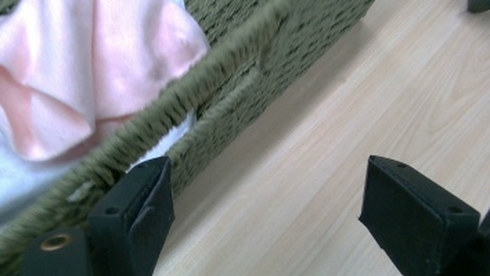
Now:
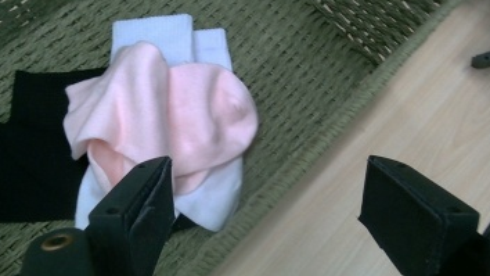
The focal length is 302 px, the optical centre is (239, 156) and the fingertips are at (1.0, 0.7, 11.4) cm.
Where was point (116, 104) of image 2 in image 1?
[25, 28]
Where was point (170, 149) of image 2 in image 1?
[98, 86]
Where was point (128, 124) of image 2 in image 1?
[37, 50]
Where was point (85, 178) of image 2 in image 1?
out of view
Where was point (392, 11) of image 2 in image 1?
out of view
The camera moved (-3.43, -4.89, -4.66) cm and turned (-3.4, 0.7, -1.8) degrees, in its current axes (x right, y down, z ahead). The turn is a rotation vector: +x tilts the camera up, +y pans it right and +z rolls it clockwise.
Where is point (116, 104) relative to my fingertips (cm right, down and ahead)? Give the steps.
Same point in image 1: (25, 28)
Lens distortion: small
Without the rotation = (25, 28) rotated by (3.4, -0.7, 1.8) degrees = (18, -2)
Shift in y = -2 − 104 = -106 px
Pixels from centre = -2 − 156 = -158 px
Depth = (focal length × move down − pixels from centre × move ahead) ÷ shift = (302 × (-4.89) − (-158) × (-4.66)) ÷ (-106) = (-1476.78 − 736.28) ÷ (-106) = -2213.06 ÷ (-106) = 20.9 cm
Right of the camera = (x − centre x) × depth ÷ focal length = (116 − 239) × 20.9 ÷ 302 = -8.5 cm
Down from the camera = (y − centre y) × depth ÷ focal length = (104 − 156) × 20.9 ÷ 302 = -3.6 cm
Offset = (right, down, depth) − fingertips = (-8.5, -3.6, 20.9) − (1.0, 0.7, 11.4) = (-9.5, -4.3, 9.5) cm
Between the fingers? no
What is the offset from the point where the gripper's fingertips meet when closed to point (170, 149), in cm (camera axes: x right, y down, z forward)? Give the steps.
Same point in image 1: (98, 86)
Lens distortion: small
Without the rotation = (98, 86) rotated by (3.4, -0.7, 1.8) degrees = (94, 62)
Shift in y = 62 − 149 = -87 px
Pixels from centre = 62 − 156 = -94 px
Depth = (focal length × move down − pixels from centre × move ahead) ÷ shift = (302 × (-4.89) − (-94) × (-4.66)) ÷ (-87) = (-1476.78 − 438.04) ÷ (-87) = -1914.82 ÷ (-87) = 22.0 cm
Right of the camera = (x − centre x) × depth ÷ focal length = (170 − 239) × 22.0 ÷ 302 = -5.0 cm
Down from the camera = (y − centre y) × depth ÷ focal length = (149 − 156) × 22.0 ÷ 302 = -0.5 cm
Offset = (right, down, depth) − fingertips = (-5.0, -0.5, 22.0) − (1.0, 0.7, 11.4) = (-6.0, -1.2, 10.6) cm
Between the fingers? no
